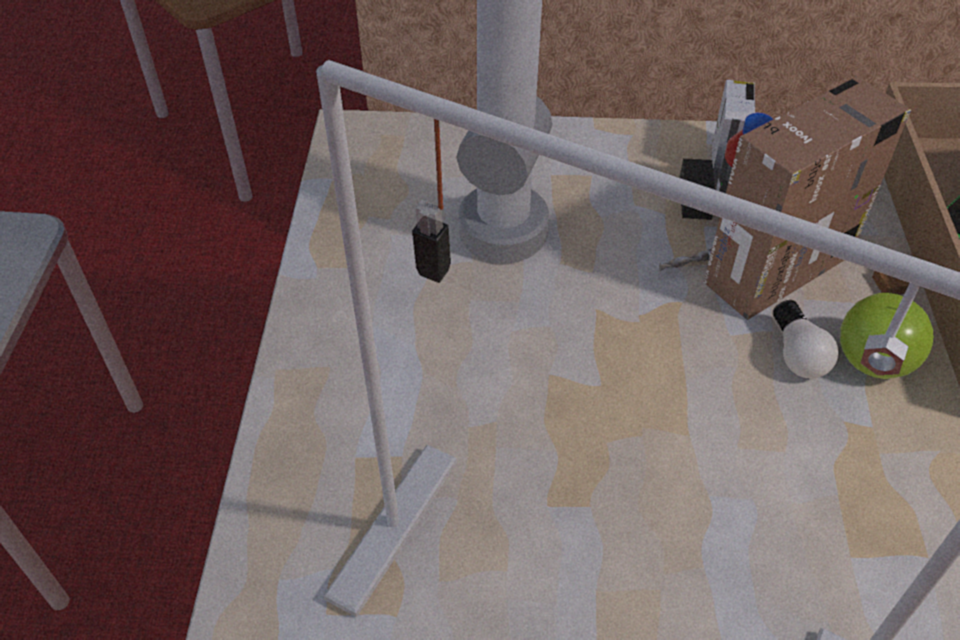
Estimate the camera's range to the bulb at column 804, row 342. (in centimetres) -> about 89.4 cm
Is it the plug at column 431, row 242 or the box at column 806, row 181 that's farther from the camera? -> the box
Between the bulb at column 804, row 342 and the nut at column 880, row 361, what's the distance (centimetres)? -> about 48.4 cm
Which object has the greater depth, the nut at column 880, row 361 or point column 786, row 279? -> point column 786, row 279
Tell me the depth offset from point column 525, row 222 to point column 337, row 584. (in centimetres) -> about -22.9 cm
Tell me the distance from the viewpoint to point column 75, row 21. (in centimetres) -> about 261.4 cm
